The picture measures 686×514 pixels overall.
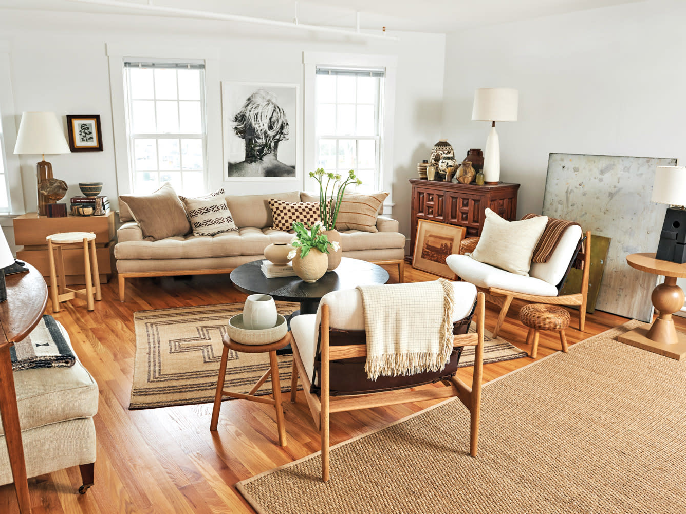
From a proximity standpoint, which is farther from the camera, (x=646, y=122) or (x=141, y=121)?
(x=141, y=121)

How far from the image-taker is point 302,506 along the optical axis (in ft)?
6.80

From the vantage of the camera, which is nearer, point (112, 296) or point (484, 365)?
point (484, 365)

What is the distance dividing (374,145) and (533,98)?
183 centimetres

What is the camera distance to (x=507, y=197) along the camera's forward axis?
5.30 metres

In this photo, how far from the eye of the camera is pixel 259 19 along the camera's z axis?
470cm

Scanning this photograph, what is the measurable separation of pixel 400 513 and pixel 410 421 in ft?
2.31

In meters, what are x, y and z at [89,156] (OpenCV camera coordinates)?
(-2.53, -1.00, 5.27)

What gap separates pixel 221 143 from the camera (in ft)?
18.4

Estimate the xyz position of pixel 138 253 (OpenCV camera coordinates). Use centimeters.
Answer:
(-175, -3, 455)

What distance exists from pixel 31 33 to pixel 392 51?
3.63 m

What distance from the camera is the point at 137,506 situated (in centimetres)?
206

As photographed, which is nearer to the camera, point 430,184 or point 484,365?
point 484,365

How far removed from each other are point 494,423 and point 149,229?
3.43 meters

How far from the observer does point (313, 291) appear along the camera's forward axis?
315cm

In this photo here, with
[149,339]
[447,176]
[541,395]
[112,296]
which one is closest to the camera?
[541,395]

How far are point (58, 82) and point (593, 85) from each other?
4.94 meters

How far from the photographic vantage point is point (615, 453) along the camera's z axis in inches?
97.1

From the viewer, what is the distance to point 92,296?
14.5 feet

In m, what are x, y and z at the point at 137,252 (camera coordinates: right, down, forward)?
(-1.77, -0.04, 4.55)

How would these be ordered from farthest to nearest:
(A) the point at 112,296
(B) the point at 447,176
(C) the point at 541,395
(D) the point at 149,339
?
(B) the point at 447,176 > (A) the point at 112,296 > (D) the point at 149,339 > (C) the point at 541,395

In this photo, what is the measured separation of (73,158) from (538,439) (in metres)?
4.85

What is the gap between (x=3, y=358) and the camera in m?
1.56
